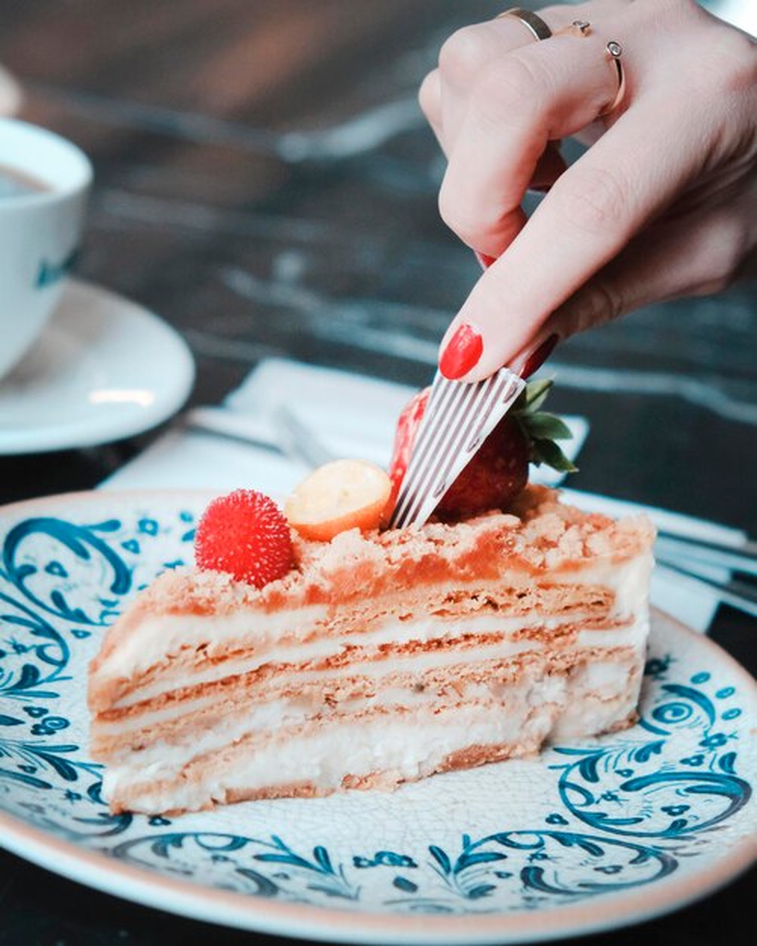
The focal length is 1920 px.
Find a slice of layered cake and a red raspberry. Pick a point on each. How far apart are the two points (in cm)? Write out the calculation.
Slice of layered cake: at (366, 644), depth ≈ 43.9 cm
Red raspberry: at (245, 538), depth ≈ 42.1 cm
Offset across the image ≈ 3.6 cm
Depth offset = 43.9 − 42.1 = 1.8 cm
Total distance = √(offset across the image² + depth offset²) = √(3.6² + 1.8²) = 4.0 cm
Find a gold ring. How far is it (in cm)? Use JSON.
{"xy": [620, 73], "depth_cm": 43.6}
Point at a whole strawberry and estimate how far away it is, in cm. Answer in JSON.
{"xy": [493, 455], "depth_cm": 44.6}
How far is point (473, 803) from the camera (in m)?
0.43
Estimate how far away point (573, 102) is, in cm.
43.0
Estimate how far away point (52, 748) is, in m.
0.42
